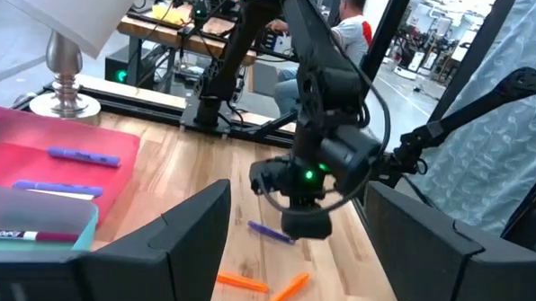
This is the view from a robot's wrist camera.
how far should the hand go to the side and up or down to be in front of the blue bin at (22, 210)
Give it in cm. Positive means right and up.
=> -34.1, -15.2
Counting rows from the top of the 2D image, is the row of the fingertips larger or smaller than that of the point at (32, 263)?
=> smaller
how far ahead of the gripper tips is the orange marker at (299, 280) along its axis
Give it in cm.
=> 24.5
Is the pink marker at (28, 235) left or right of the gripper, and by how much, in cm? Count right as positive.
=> -33.4
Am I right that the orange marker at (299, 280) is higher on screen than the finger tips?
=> no
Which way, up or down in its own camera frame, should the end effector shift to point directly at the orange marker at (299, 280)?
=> down
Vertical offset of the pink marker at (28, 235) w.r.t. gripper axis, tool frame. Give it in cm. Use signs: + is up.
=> -18.3
